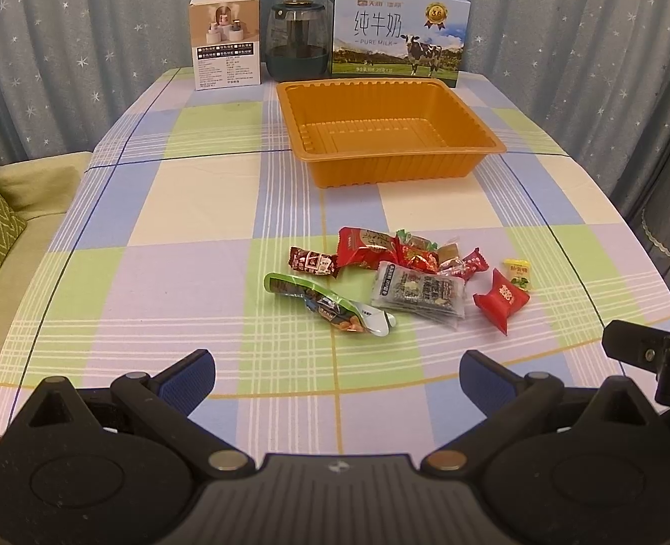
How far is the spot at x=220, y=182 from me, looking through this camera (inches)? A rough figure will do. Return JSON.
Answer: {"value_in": 18}
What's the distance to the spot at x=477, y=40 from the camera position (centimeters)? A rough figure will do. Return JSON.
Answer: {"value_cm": 78}
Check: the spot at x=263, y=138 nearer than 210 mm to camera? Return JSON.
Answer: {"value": false}
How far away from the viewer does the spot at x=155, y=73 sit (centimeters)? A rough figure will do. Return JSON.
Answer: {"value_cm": 80}
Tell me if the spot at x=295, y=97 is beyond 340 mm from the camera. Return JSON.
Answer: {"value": true}
